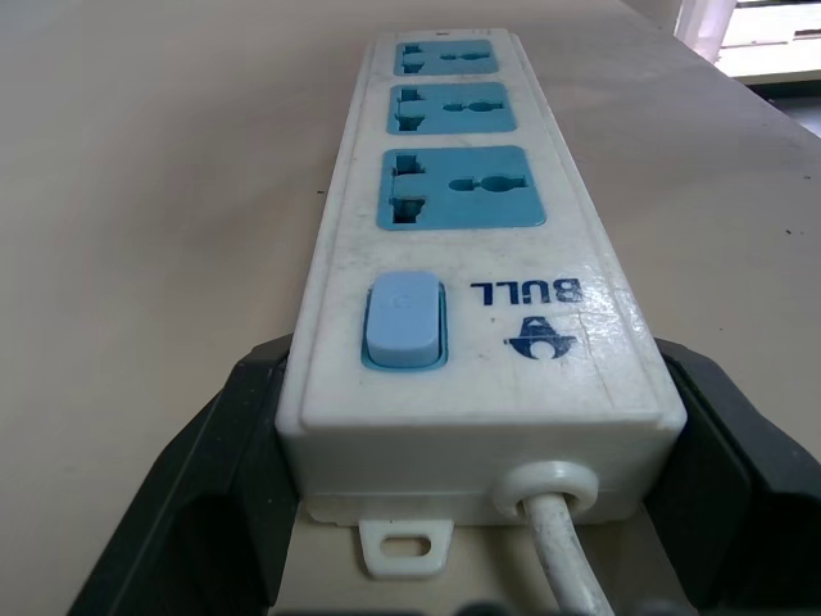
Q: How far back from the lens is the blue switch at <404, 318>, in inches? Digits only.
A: 3.0
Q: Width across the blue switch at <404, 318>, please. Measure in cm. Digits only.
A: 1.1
